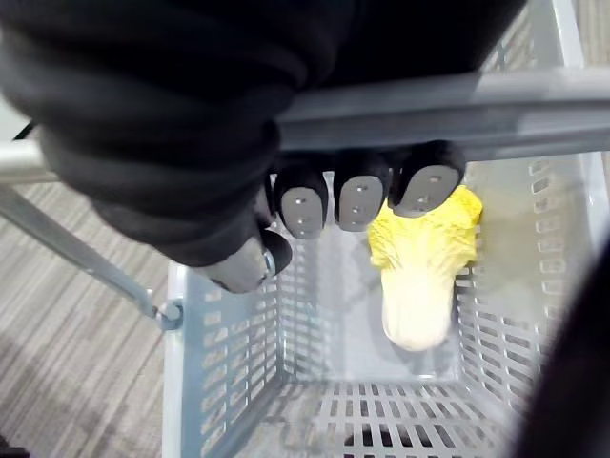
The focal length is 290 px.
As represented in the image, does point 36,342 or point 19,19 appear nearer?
point 19,19

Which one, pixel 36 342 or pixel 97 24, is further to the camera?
pixel 36 342

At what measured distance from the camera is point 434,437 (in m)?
0.184

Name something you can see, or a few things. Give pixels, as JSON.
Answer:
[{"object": "basket", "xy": [220, 382]}]

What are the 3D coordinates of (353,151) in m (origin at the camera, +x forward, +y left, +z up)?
(0.083, -0.016, 0.025)

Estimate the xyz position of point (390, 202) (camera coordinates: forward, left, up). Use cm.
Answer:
(10.7, -3.4, 1.4)

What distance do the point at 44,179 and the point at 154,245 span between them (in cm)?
5.5

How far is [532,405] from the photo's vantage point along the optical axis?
166mm

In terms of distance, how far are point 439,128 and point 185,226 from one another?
6.6 cm

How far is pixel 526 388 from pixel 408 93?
0.639ft

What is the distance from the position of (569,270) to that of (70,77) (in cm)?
20.2

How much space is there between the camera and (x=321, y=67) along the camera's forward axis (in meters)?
0.052

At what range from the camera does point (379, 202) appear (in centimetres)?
9.4

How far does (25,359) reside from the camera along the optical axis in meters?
0.712

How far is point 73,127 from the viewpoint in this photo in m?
0.043

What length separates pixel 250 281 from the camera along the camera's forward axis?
0.101 metres

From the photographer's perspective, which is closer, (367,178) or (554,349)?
(367,178)

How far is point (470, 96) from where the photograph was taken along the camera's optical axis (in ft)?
0.218
